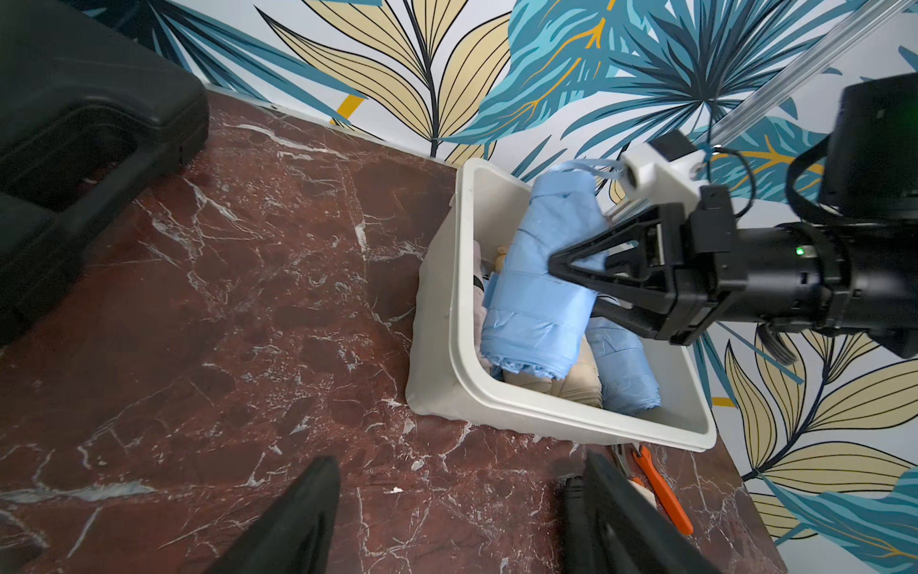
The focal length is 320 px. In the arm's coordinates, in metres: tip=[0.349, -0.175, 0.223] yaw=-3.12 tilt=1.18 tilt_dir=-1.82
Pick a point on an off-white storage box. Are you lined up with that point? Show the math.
Off-white storage box: at (541, 415)
Spot straight below the gripper: (304, 508)
Gap right in the picture ≈ 0.108 m
Gap up in the picture ≈ 0.045 m
Picture right, in the arm's axes = (cos(yaw), sin(yaw)) = (cos(-3.12), sin(-3.12)) = (-1.000, -0.022)
Picture up, in the arm's axes = (-sin(yaw), cos(yaw)) = (0.022, -1.000)
Move = gap right * picture right + gap up * picture up = 0.108 * (-1.000, -0.022) + 0.045 * (0.022, -1.000) = (-0.107, -0.047) m
Target = tip + move = (0.349, -0.175) + (-0.107, -0.047) = (0.242, -0.222) m
Distance to move = sqrt((-0.107)^2 + (-0.047)^2) = 0.117 m
Lined up (within 0.02 m)? 0.117 >= 0.02, so no
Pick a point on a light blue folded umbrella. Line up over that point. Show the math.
Light blue folded umbrella: at (531, 303)
Spot straight below the gripper: (304, 508)
Gap right in the picture ≈ 0.096 m
Gap up in the picture ≈ 0.115 m
Picture right, in the arm's axes = (cos(yaw), sin(yaw)) = (cos(-3.12), sin(-3.12)) = (-1.000, -0.022)
Picture up, in the arm's axes = (-sin(yaw), cos(yaw)) = (0.022, -1.000)
Move = gap right * picture right + gap up * picture up = 0.096 * (-1.000, -0.022) + 0.115 * (0.022, -1.000) = (-0.093, -0.117) m
Target = tip + move = (0.349, -0.175) + (-0.093, -0.117) = (0.256, -0.292) m
Distance to move = sqrt((-0.093)^2 + (-0.117)^2) = 0.149 m
Already lined up (within 0.02 m)? 0.149 >= 0.02, so no
